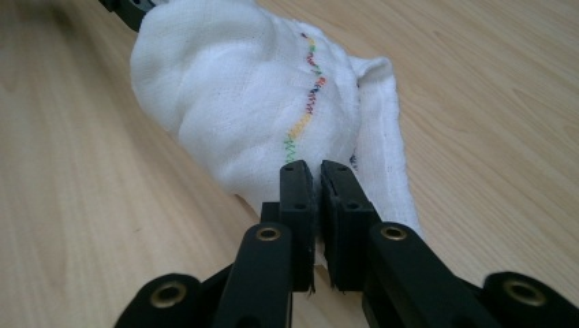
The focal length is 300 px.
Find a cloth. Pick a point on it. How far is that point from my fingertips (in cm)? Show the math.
Where the fingertips would meet: pixel (312, 181), depth ≈ 11.2 cm
Cloth: pixel (260, 94), depth ≈ 11.2 cm
Forward = object depth - fingertip depth = 11.2 - 11.2 = 0.0 cm
Right of the fingertips ≈ -2.0 cm
Down from the fingertips ≈ -3.3 cm
Distance = sqrt(forward^2 + right^2 + down^2) = sqrt(0.0^2 + (-2.0)^2 + (-3.3)^2) = 3.9 cm
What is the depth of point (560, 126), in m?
0.196
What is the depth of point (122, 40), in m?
0.223
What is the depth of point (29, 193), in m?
0.157
